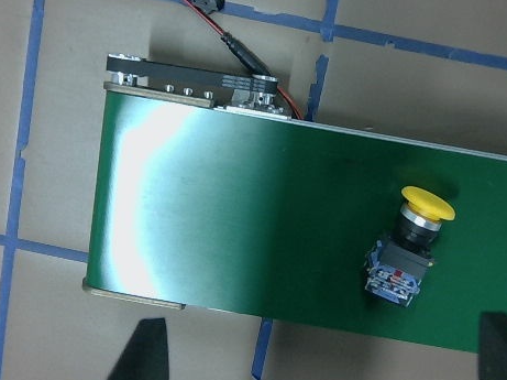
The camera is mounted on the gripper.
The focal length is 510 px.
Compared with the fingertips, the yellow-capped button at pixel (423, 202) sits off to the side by 9 cm to the right.
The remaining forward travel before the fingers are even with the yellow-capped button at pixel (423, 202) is 19 cm.
